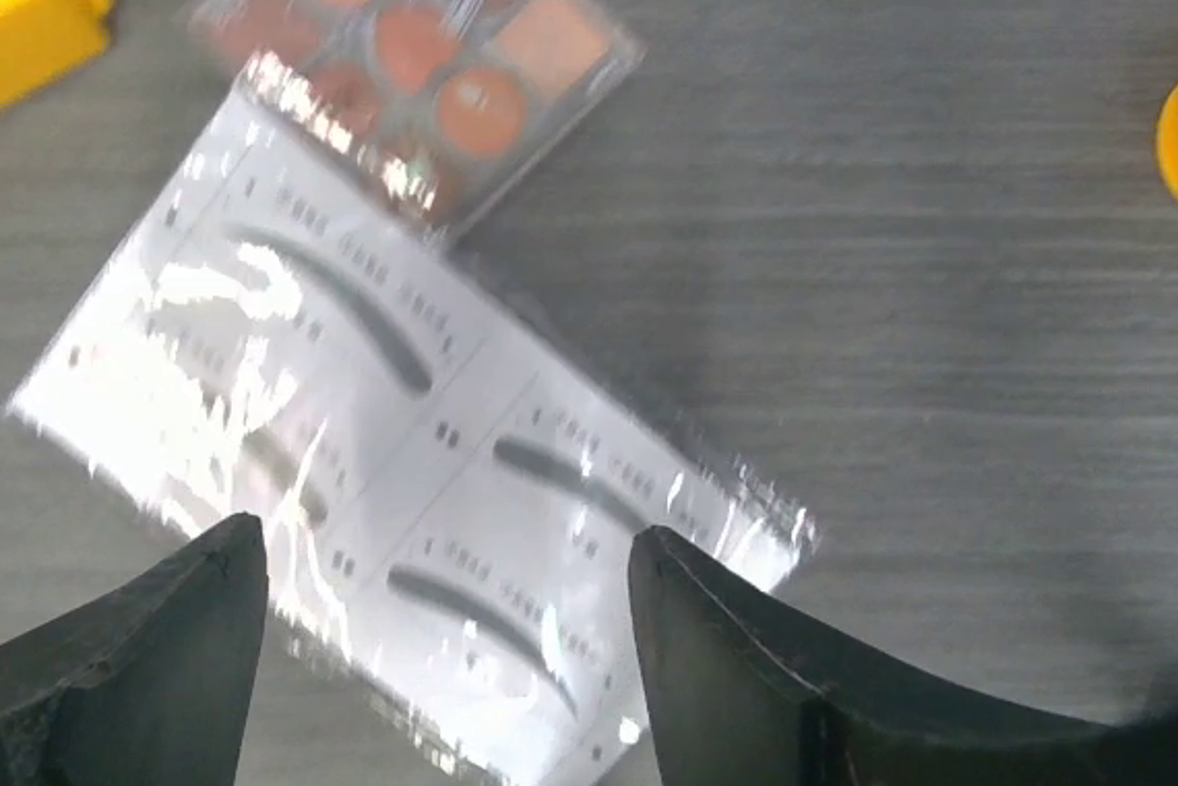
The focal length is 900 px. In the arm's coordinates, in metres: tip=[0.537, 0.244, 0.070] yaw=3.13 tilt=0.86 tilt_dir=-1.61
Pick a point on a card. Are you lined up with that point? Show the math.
Card: at (404, 468)
Where the gripper would land if it went straight down: (440, 517)
Error right in the picture ≈ -0.007 m
Error up in the picture ≈ 0.011 m
Picture right, in the arm's axes = (cos(yaw), sin(yaw)) = (cos(3.13), sin(3.13)) = (-1.000, 0.012)
Picture up, in the arm's axes = (-sin(yaw), cos(yaw)) = (-0.012, -1.000)
Move = error right × picture right + error up × picture up = -0.007 × (-1.000, 0.012) + 0.011 × (-0.012, -1.000) = (0.007, -0.011) m
Target = tip + move = (0.537, 0.244) + (0.007, -0.011) = (0.544, 0.233) m
Distance to move = √(0.007² + (-0.011)²) = 0.013 m
Lined up (within 0.02 m)? 0.013 < 0.02, so yes
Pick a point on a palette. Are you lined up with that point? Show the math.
Palette: at (424, 54)
Where the gripper would land if it went straight down: (440, 517)
Error right in the picture ≈ -0.003 m
Error up in the picture ≈ 0.097 m
Picture right, in the arm's axes = (cos(yaw), sin(yaw)) = (cos(3.13), sin(3.13)) = (-1.000, 0.012)
Picture up, in the arm's axes = (-sin(yaw), cos(yaw)) = (-0.012, -1.000)
Move = error right × picture right + error up × picture up = -0.003 × (-1.000, 0.012) + 0.097 × (-0.012, -1.000) = (0.002, -0.097) m
Target = tip + move = (0.537, 0.244) + (0.002, -0.097) = (0.539, 0.147) m
Distance to move = √(0.002² + (-0.097)²) = 0.097 m
Lined up (within 0.02 m)? 0.097 ≥ 0.02, so no
